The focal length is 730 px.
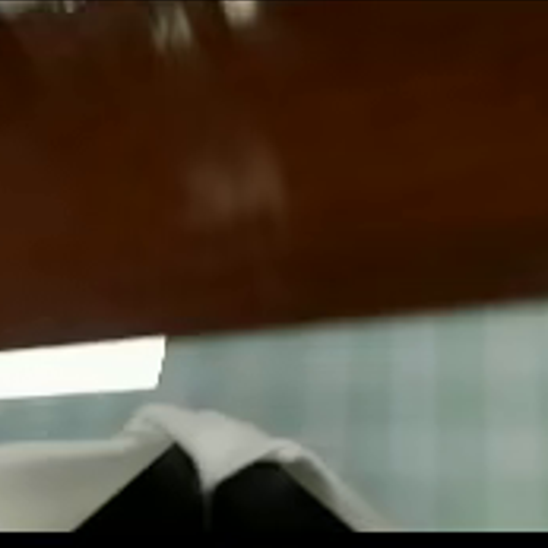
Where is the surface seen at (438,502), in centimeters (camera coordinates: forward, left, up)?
(57.8, -12.9, -17.9)

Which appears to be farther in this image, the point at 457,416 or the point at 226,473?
the point at 457,416

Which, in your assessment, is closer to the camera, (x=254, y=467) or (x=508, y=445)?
(x=254, y=467)

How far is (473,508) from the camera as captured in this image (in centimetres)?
56.8

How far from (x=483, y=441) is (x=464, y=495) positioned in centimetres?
4.7

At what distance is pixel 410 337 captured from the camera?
0.666m

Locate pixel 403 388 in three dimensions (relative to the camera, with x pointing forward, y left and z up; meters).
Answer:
(0.639, -0.112, -0.099)

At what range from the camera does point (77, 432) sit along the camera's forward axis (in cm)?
71.0

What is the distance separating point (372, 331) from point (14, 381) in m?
0.395

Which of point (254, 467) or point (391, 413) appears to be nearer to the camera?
point (254, 467)

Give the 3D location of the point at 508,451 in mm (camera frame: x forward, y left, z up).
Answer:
(585, -183, -140)

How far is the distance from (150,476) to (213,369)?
55.8 centimetres

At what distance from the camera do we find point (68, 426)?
0.717m

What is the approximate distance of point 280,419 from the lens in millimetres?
655

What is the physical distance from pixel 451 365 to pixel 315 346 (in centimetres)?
12.4

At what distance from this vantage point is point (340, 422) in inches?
25.06

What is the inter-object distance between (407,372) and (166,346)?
24.7 cm

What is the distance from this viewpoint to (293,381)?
2.211 ft

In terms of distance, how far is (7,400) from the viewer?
76.1cm

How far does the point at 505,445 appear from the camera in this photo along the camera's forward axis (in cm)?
58.9

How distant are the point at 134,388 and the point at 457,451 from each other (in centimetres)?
31.7
